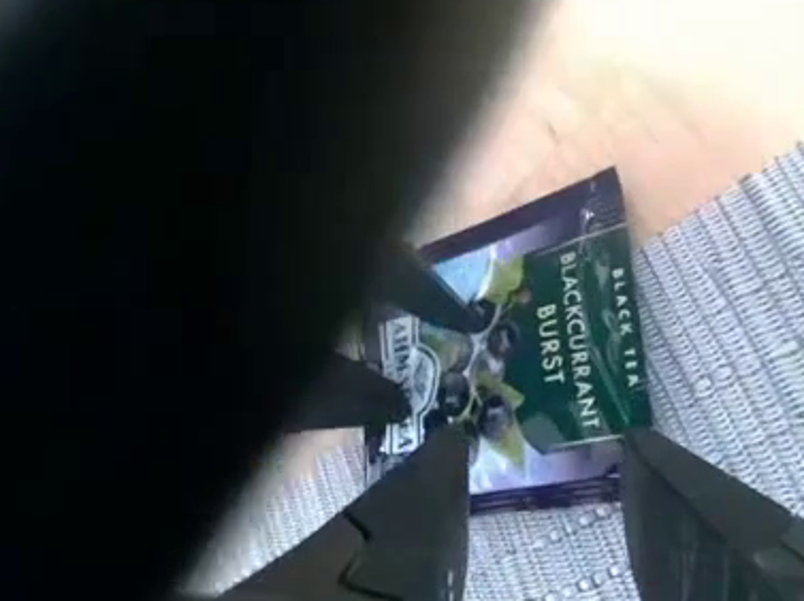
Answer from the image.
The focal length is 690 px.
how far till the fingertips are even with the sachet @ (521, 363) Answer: 4.3 centimetres
